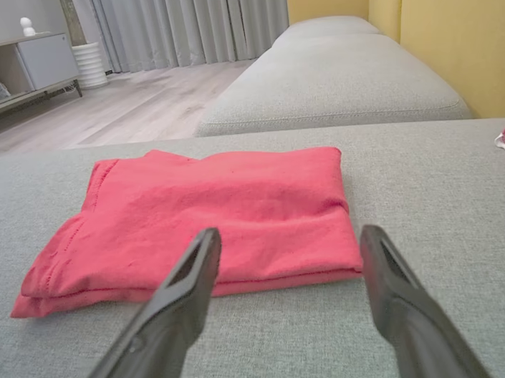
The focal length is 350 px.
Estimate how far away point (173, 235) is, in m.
0.233
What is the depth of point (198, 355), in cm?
19.1
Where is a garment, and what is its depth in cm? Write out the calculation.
Location: (267, 196)
Opposite edges: (51, 239), (347, 204)
Apparent span = √((347 - 51)² + (239 - 204)²) = 298 px
True span ≈ 20.7 cm
Depth = focal length × true span / apparent span = 350 × 20.7 / 298 = 24.3 cm
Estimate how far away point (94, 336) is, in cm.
20.8
